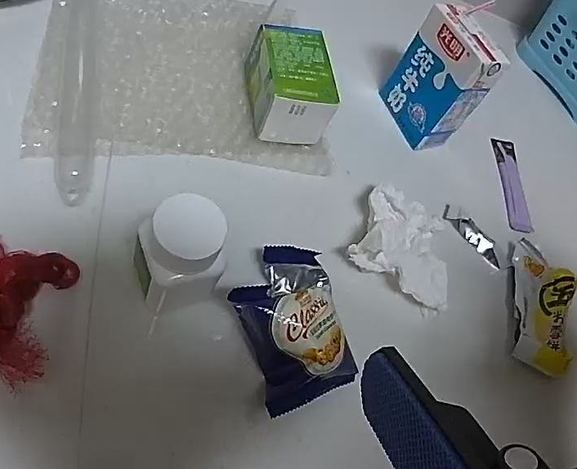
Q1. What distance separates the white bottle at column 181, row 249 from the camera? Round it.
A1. 23 centimetres

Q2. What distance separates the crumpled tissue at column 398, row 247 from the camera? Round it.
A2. 33 centimetres

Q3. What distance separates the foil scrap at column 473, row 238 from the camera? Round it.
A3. 40 centimetres

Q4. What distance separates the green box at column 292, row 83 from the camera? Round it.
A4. 33 centimetres

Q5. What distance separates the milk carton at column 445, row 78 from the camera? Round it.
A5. 37 centimetres

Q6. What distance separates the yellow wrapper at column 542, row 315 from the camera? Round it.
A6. 38 centimetres

